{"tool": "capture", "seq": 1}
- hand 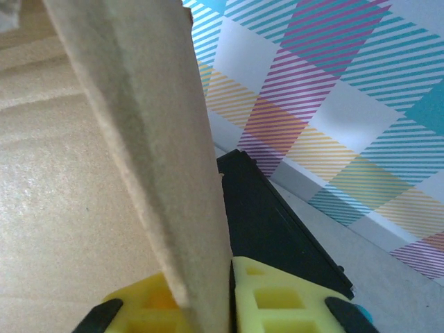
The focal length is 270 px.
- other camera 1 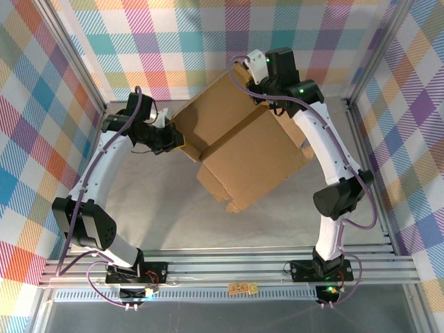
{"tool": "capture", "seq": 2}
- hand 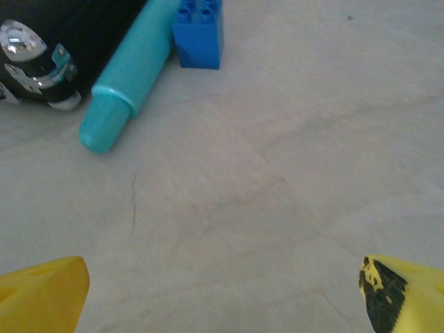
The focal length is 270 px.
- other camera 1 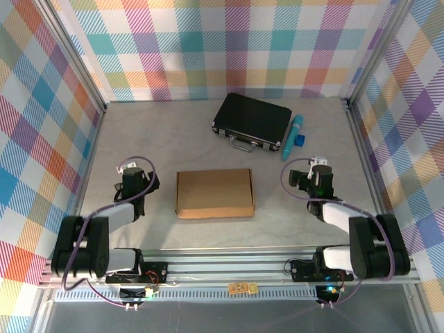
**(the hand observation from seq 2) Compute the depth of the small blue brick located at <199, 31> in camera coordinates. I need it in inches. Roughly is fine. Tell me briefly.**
Roughly 7 inches from the viewpoint.

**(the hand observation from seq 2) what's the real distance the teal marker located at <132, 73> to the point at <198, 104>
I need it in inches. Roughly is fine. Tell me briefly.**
Somewhere around 2 inches.

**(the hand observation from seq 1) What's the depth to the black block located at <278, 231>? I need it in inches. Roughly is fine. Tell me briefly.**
Maybe 17 inches.

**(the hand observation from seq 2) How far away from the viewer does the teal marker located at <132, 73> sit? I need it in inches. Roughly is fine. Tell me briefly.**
About 7 inches from the camera.

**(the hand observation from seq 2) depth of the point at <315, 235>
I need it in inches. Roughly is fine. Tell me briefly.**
Depth: 6 inches.

